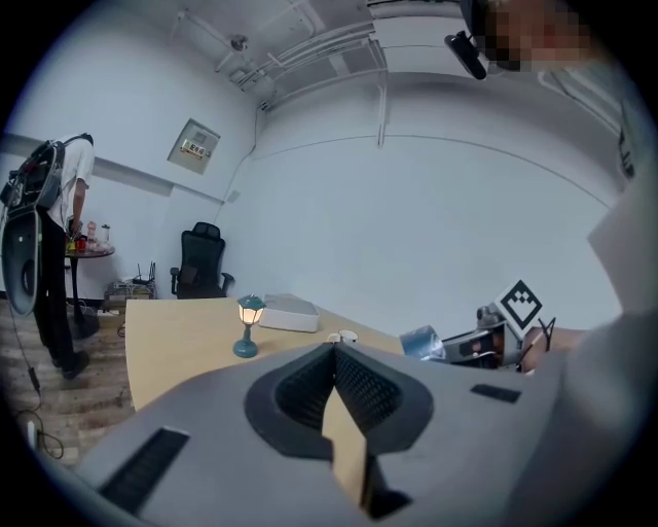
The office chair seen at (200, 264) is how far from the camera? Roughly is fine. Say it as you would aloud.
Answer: One hundred forty-eight centimetres.
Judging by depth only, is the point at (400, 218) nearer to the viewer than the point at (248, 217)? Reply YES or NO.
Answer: YES.
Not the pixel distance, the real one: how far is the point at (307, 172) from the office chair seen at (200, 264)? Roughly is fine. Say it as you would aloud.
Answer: One hundred fifty-four centimetres.
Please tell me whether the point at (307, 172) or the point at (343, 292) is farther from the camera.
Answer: The point at (307, 172).
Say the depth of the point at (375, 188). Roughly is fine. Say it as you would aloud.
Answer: Ninety-eight centimetres.
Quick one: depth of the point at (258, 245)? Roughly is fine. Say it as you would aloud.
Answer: One hundred forty-four centimetres.
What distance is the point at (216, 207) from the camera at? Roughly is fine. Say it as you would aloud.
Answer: One hundred sixty-seven centimetres.
